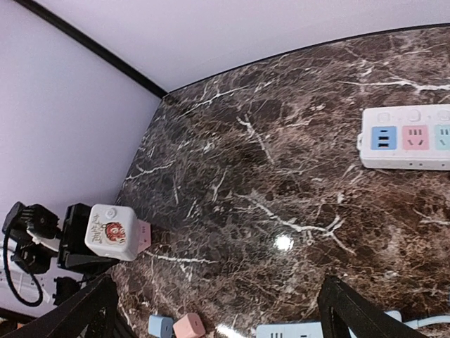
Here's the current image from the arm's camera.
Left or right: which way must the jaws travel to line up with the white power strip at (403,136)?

Right.

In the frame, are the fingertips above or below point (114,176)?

Below.

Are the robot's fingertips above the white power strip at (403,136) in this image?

No.

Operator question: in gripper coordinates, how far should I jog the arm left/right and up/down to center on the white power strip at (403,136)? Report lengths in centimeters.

Right: 22.1 centimeters / up: 2.4 centimeters.

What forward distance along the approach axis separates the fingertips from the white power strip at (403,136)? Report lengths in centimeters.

Roughly 16.2 centimeters.

